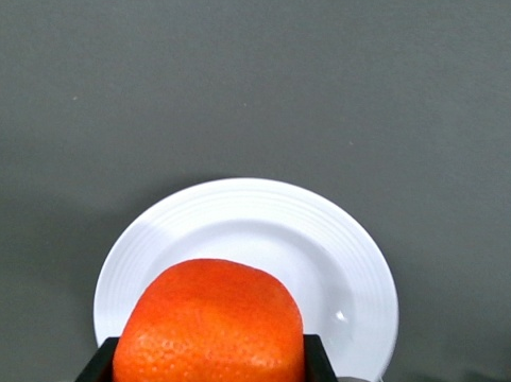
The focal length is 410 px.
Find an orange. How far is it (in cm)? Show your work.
Pixel: (207, 380)
Edge pixels: (114, 362), (303, 362)
Apparent size = 303 - 114 = 189 px
Real size ≈ 6.1 cm
Depth = focal length × real size / apparent size = 410 × 6.1 / 189 = 13.2 cm
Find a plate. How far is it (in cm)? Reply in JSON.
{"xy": [277, 227], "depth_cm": 28.7}
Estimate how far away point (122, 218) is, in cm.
31.2
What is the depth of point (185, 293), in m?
0.140
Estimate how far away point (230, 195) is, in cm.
27.9
